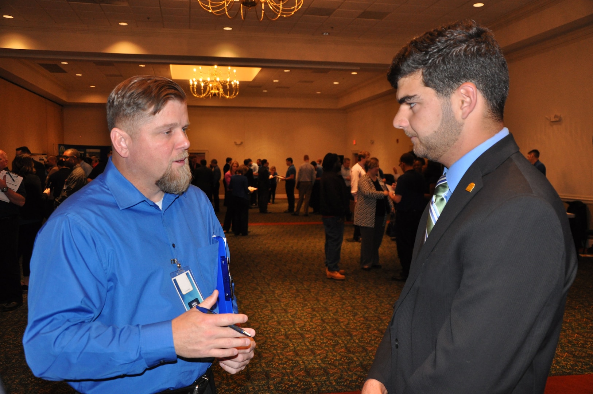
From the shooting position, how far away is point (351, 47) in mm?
10797

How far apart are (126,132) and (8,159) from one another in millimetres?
13323

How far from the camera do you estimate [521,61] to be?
9180mm

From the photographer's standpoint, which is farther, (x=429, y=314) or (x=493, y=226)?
(x=429, y=314)

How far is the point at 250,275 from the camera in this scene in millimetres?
6188

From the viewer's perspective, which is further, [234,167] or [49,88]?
[49,88]

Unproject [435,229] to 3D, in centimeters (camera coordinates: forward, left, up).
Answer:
(116, -37, -9)

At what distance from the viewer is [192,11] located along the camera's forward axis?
869 cm

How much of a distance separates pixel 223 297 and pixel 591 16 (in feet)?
26.9

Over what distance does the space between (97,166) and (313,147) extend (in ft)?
50.7

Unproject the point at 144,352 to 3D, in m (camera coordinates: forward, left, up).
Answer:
(1.12, 0.40, -0.40)

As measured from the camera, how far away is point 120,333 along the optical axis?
113 cm

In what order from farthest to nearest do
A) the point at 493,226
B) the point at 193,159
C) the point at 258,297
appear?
the point at 193,159
the point at 258,297
the point at 493,226

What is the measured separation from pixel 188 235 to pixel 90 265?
1.22 feet

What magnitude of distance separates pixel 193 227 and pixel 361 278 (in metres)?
4.82

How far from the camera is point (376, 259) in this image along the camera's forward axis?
669cm

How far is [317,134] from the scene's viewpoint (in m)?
20.6

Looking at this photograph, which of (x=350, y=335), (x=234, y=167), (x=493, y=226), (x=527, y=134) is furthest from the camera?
(x=234, y=167)

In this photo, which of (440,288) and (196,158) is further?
(196,158)

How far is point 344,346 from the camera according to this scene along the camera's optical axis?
3.85m

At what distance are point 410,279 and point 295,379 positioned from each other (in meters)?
2.39

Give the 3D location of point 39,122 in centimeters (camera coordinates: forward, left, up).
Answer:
(1496, 893, 258)

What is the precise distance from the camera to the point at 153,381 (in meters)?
1.32
